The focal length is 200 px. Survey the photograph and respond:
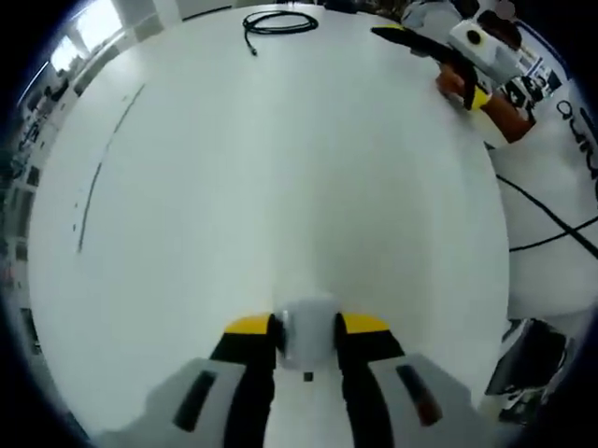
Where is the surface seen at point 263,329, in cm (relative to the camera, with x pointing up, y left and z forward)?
(-5.2, 1.9, 8.5)

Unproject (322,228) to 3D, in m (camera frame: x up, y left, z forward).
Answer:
(-0.004, -0.015, 0.150)

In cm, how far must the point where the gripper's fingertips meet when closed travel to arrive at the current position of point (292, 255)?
3.4

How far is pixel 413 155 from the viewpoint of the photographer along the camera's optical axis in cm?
17.2

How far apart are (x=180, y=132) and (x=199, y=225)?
0.12 metres

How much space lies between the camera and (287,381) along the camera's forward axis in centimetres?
11.8

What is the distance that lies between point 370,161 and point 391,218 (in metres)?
0.06

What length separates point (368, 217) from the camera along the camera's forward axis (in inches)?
6.05

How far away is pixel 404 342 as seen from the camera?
12.9 cm

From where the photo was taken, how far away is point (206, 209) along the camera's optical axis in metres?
0.15

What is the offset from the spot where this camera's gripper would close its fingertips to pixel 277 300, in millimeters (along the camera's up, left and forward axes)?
(-6, 17, 11)

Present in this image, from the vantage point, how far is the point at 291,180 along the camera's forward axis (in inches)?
6.23

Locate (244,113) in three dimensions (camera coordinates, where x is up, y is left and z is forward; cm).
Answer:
(11.4, 6.1, 17.6)

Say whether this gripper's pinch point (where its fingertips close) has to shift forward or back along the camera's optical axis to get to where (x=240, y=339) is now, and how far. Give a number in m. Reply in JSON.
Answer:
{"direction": "back", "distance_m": 0.048}

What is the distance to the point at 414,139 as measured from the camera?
7.01 inches

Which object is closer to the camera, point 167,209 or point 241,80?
point 167,209

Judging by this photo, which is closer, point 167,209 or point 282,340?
point 282,340

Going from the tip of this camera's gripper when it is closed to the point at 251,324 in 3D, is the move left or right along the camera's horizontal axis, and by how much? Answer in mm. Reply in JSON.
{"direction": "left", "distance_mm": 24}

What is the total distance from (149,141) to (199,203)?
0.412 feet

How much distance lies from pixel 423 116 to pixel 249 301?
28.0 centimetres

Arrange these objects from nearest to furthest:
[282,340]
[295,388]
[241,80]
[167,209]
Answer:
1. [282,340]
2. [295,388]
3. [167,209]
4. [241,80]

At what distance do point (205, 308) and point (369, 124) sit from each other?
22.8cm

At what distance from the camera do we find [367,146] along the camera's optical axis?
0.560ft

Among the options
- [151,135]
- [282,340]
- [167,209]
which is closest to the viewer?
[282,340]

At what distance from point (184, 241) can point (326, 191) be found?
12.5 centimetres

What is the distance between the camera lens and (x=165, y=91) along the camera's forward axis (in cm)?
19.0

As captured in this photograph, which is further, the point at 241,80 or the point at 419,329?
the point at 241,80
